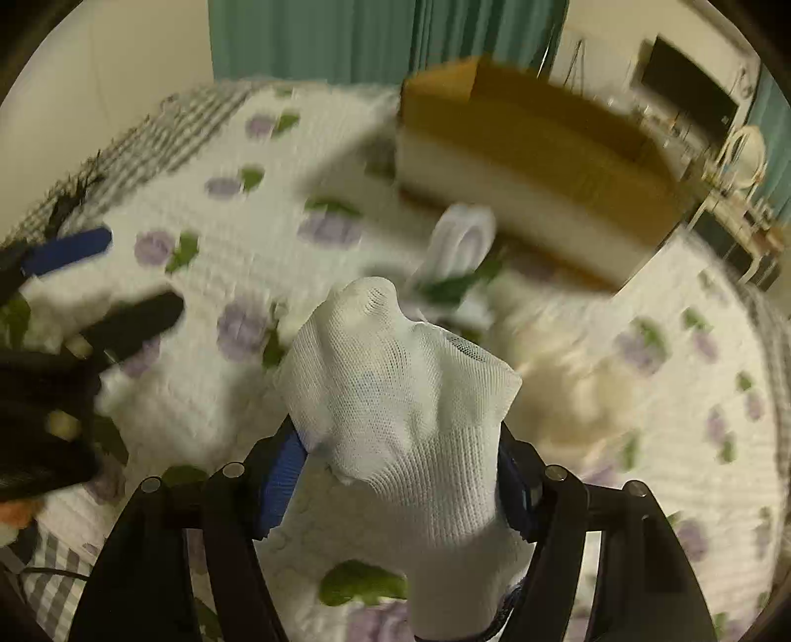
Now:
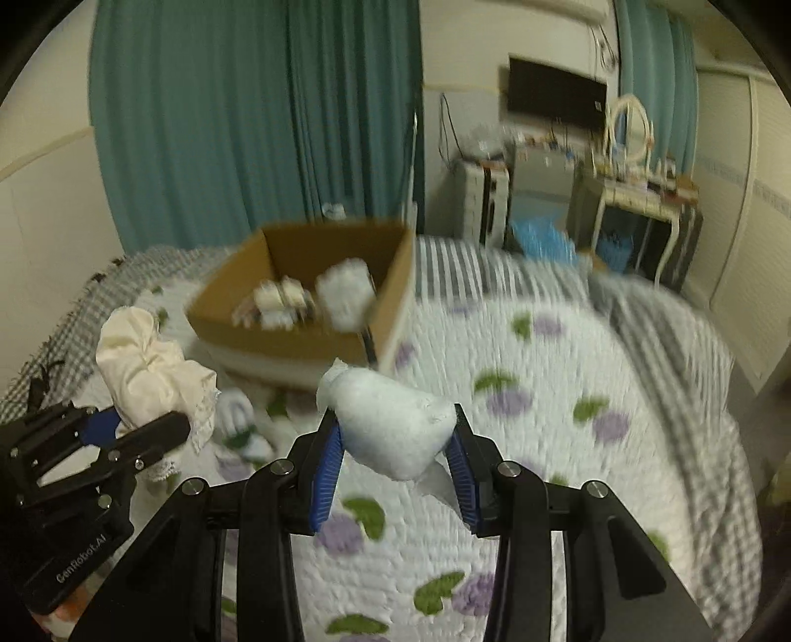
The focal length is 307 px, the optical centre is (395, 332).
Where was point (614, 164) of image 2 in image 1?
[722, 178]
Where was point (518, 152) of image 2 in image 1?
[643, 121]
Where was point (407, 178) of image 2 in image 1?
hidden
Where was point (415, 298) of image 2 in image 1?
hidden
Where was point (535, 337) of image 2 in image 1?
[713, 297]
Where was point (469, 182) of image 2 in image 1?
hidden
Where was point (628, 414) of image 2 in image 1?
[760, 402]
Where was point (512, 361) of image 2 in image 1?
[702, 310]
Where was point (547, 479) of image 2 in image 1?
[724, 434]
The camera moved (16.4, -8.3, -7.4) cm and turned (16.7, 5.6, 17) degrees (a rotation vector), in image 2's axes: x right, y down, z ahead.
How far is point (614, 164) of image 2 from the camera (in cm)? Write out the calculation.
Same point in image 1: (722, 178)
Lens distortion: too large to triangulate
Depth by eye ≈ 134.9 cm
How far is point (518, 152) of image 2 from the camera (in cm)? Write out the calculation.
Same point in image 1: (643, 121)
Lens distortion: too large to triangulate
Depth by eye ≈ 131.8 cm
